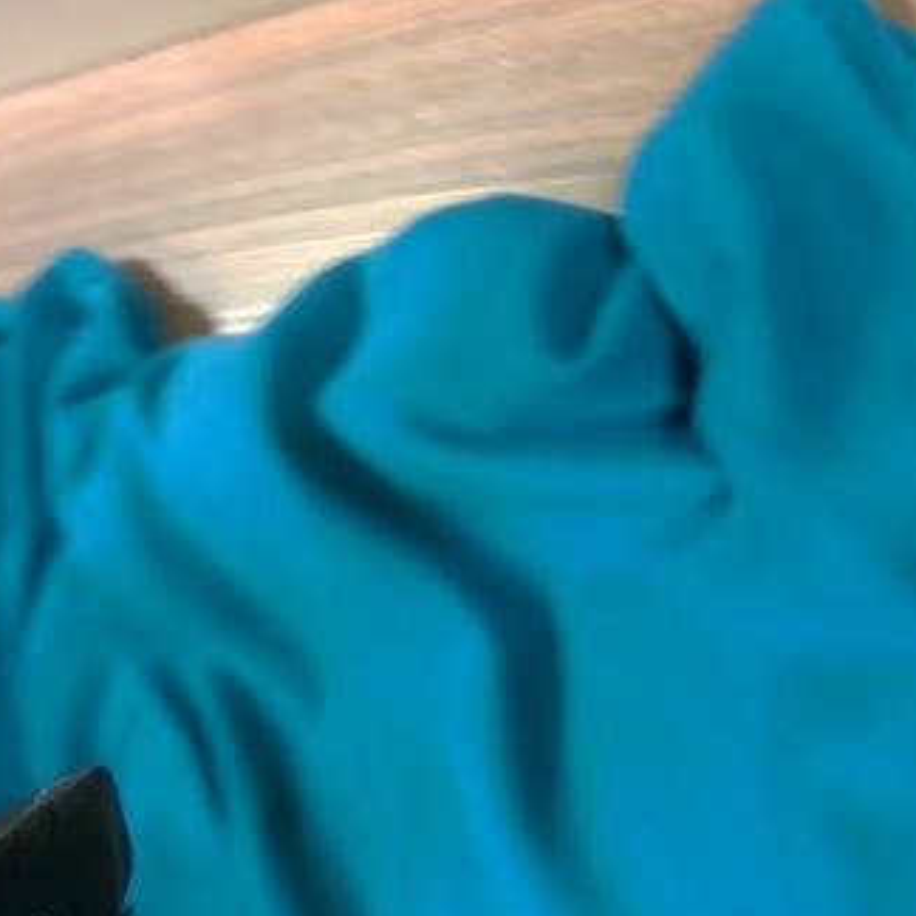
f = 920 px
In which direction and by how much should the end effector translate sideways to align with the blue T-shirt seen at (x=535, y=583) (cm)? A rough figure will do.
left by 2 centimeters

Is the blue T-shirt seen at (x=535, y=583) still farther away than 10 centimeters along the line the tool tip is pointing?
yep

